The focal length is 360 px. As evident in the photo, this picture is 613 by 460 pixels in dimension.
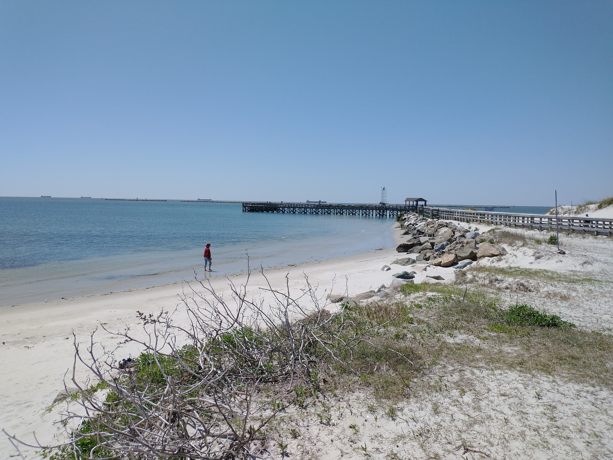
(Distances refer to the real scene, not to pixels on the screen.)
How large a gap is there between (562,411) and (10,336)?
11615 millimetres

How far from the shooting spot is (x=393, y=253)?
81.8 ft

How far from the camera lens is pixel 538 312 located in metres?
7.09

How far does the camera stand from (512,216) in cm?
2420

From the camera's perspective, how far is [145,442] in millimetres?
3137

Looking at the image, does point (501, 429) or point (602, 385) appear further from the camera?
point (602, 385)

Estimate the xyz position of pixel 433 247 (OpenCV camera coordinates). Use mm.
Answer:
(7663, 1049, 21797)

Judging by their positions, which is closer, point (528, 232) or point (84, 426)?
point (84, 426)

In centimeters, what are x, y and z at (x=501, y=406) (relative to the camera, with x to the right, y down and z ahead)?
(226, 205, 420)

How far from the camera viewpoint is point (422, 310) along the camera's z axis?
8086 millimetres

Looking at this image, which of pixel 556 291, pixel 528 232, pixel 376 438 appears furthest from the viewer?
pixel 528 232

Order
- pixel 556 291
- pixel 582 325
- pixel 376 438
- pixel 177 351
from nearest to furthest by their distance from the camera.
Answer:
pixel 376 438
pixel 177 351
pixel 582 325
pixel 556 291

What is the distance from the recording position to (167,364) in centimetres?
535

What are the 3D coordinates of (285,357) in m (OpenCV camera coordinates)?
(-0.30, 1.80, 5.12)

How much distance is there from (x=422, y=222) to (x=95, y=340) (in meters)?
34.4

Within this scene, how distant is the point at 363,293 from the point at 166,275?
38.0ft

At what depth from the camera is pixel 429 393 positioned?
14.8 ft

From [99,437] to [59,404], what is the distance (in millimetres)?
2270

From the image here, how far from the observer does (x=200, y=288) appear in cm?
1479

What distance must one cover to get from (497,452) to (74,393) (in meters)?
5.70

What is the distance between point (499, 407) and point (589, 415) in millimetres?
897

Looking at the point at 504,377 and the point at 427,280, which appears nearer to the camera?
the point at 504,377

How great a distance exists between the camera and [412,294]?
31.6ft
